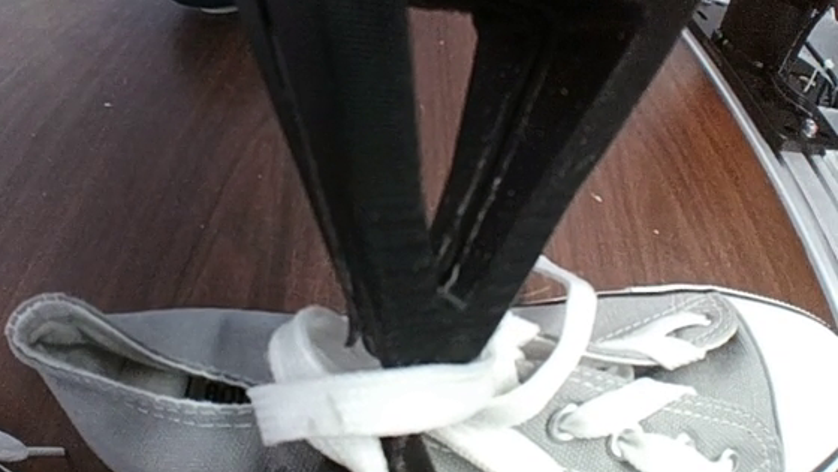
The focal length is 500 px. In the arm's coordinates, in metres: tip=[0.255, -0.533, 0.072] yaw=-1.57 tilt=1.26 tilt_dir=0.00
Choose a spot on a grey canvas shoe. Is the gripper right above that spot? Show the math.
Grey canvas shoe: at (677, 399)
Spot straight below the gripper: (377, 431)
Offset right in the picture ≈ 0.072 m
Offset up in the picture ≈ 0.002 m
Picture right, in the arm's axes = (cos(yaw), sin(yaw)) = (cos(-1.57), sin(-1.57)) = (0.001, -1.000)
Picture up, in the arm's axes = (-sin(yaw), cos(yaw)) = (1.000, 0.001)
Move = offset right × picture right + offset up × picture up = 0.072 × (0.001, -1.000) + 0.002 × (1.000, 0.001) = (0.002, -0.072) m
New position = tip + move = (0.255, -0.533) + (0.002, -0.072) = (0.257, -0.605) m
Length of the move = √(0.002² + (-0.072)²) = 0.072 m
Lined up (within 0.02 m)? 0.072 ≥ 0.02, so no
